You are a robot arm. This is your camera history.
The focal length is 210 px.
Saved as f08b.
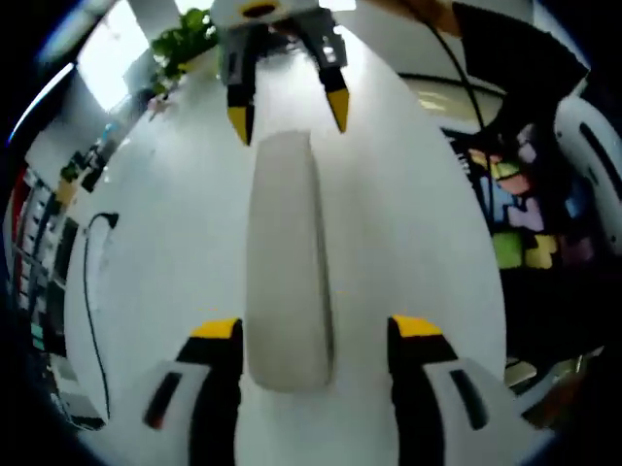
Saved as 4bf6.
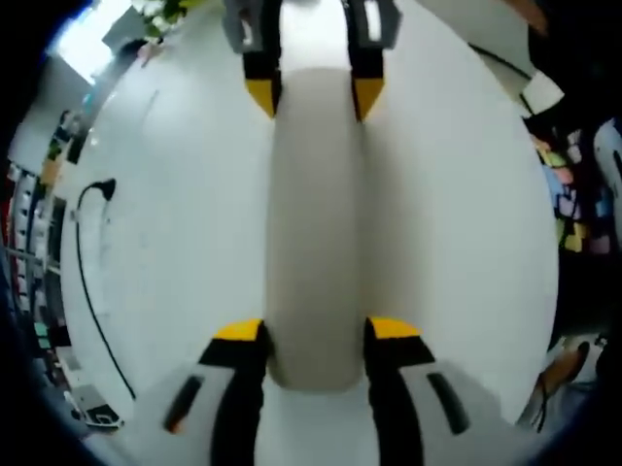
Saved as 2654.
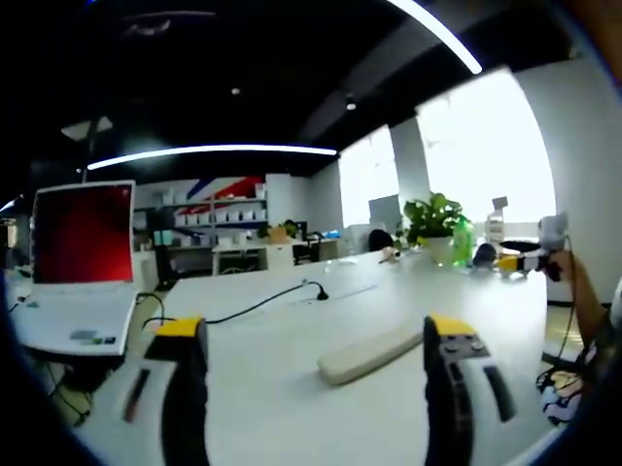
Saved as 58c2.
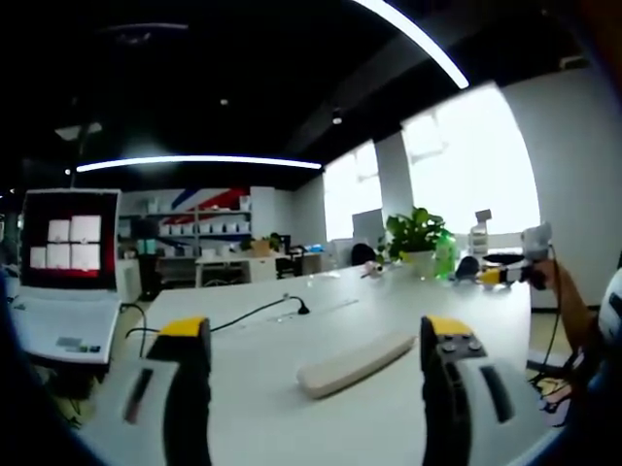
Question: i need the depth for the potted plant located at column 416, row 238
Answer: 0.924 meters

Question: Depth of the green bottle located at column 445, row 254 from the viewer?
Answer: 0.797 meters

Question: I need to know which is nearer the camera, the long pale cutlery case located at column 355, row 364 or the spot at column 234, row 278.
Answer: the long pale cutlery case located at column 355, row 364

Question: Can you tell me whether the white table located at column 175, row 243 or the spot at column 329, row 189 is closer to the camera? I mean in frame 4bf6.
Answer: the spot at column 329, row 189

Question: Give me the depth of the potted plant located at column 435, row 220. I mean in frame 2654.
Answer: 0.867 meters

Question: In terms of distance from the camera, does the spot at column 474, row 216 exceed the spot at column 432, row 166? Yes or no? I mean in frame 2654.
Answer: no

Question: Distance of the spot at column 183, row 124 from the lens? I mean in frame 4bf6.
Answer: 0.181 meters

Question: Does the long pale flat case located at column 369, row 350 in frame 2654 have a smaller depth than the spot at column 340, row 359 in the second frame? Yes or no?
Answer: no

